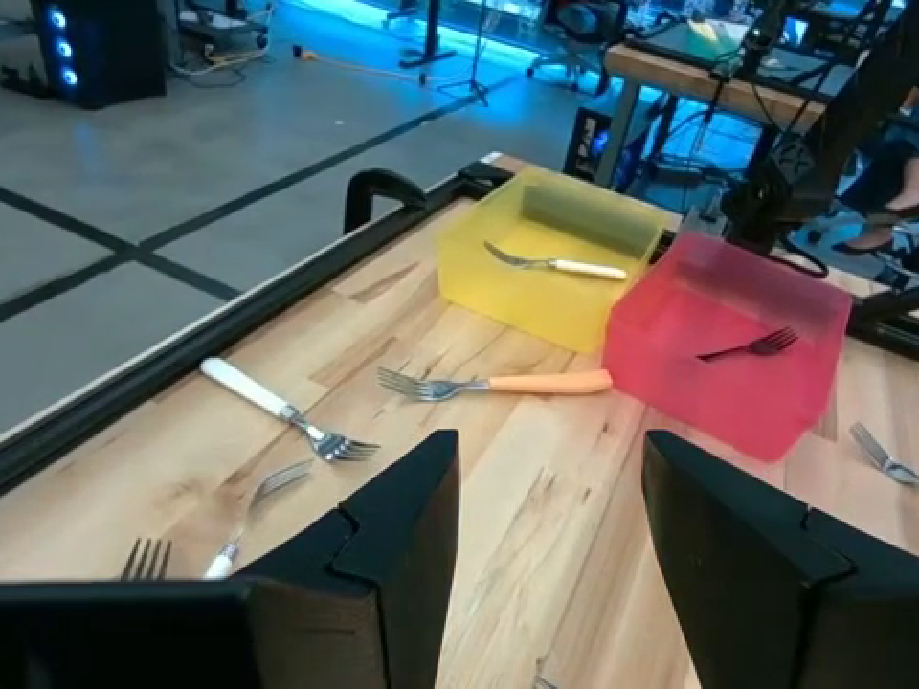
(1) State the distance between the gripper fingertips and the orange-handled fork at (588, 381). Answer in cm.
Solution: around 42.8 centimeters
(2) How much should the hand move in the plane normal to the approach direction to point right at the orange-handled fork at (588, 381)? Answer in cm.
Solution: right: 6.9 centimeters and down: 15.1 centimeters
